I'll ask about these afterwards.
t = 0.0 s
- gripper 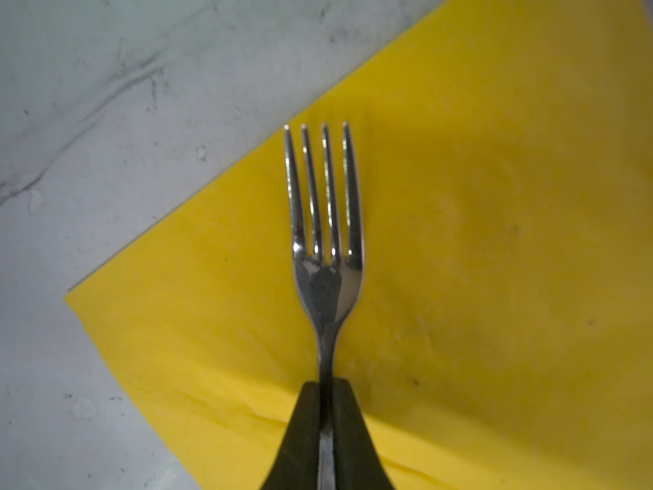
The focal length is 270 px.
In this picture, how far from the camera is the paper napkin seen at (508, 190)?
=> It's about 3 in away.
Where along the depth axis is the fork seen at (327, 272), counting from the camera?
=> 3 in or so.
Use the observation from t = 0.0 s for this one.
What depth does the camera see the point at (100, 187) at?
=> 4 in or so.
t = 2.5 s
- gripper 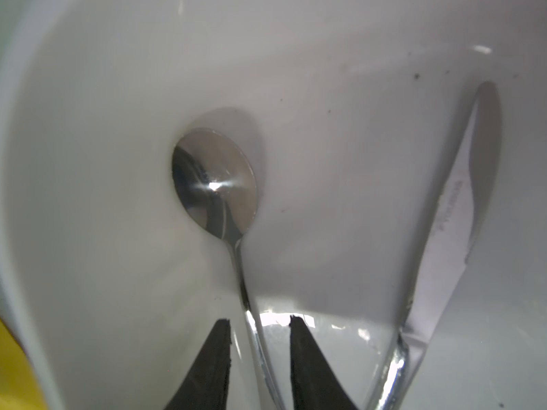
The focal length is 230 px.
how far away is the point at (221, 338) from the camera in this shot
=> Looks like 3 in.
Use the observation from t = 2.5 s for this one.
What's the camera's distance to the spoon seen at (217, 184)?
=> 4 in from the camera.
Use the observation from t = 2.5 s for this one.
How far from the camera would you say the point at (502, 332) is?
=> Approximately 4 in.
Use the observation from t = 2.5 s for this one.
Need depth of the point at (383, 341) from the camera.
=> Approximately 4 in.
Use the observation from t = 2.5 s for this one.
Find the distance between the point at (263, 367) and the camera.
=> 5 in, roughly.
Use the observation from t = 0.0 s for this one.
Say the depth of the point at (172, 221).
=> Estimated at 4 in.
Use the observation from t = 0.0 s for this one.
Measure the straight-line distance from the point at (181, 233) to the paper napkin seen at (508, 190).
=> They're about 4 in apart.
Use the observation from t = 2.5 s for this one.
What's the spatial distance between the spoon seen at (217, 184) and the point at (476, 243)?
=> About 4 in apart.
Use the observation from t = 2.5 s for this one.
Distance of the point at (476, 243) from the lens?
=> It's about 4 in away.
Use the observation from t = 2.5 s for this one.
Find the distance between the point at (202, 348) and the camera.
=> Roughly 3 in.
